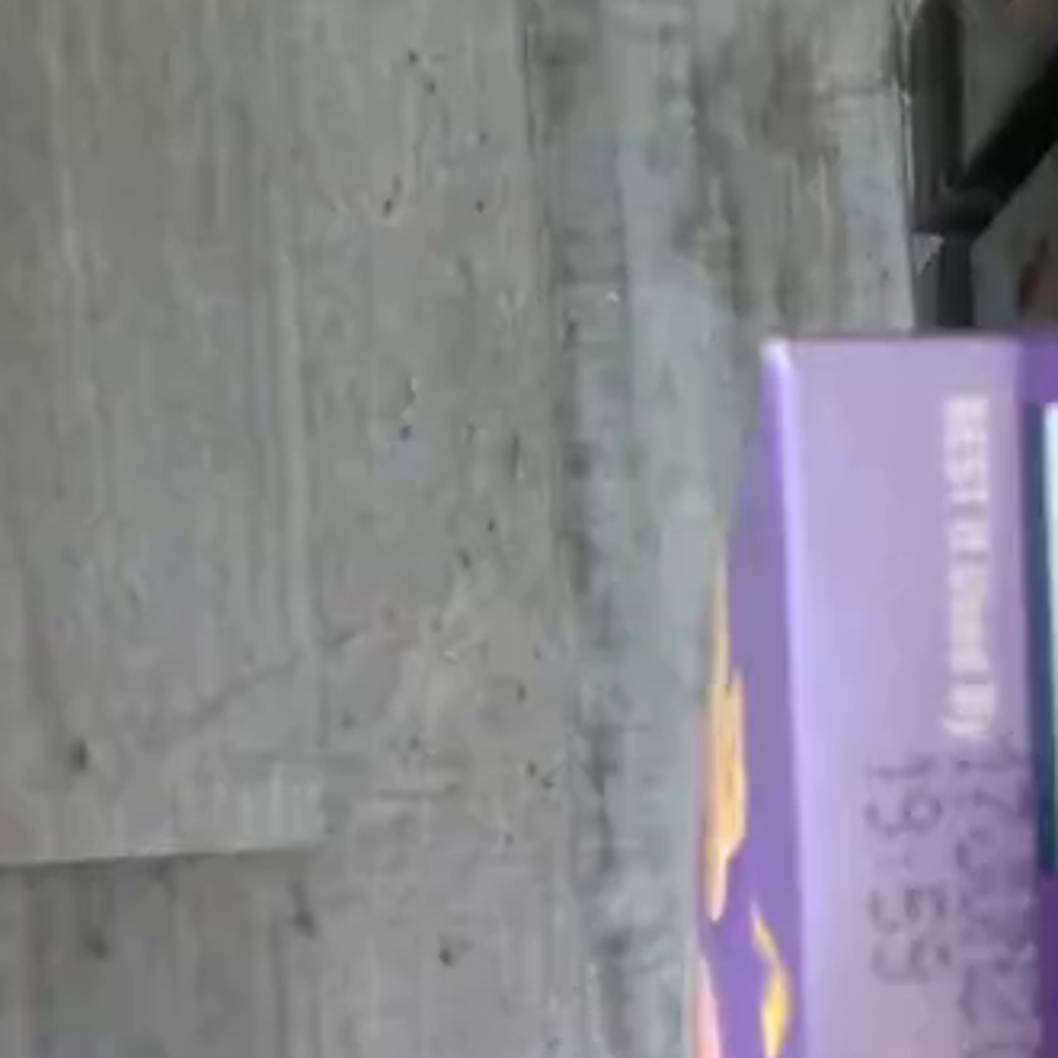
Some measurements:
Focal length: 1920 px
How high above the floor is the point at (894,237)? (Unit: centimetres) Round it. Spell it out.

zero centimetres

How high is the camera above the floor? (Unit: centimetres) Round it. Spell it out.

forty-four centimetres

